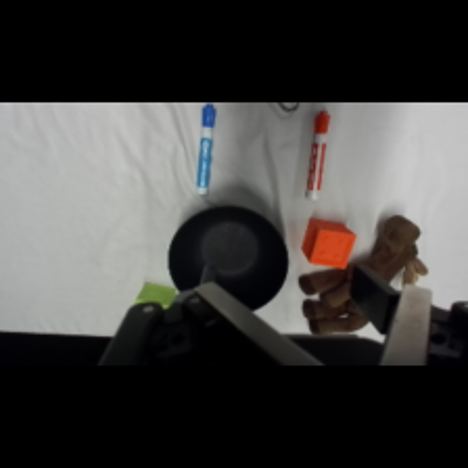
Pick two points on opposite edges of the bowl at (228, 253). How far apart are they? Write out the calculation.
True size ≈ 17.5 cm
Edges: (171, 239), (287, 267)
Size in pixels = √((287 - 171)² + (267 - 239)²) = 119 px
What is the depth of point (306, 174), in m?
0.382
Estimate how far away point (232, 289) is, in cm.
42.9
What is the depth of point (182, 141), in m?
0.367
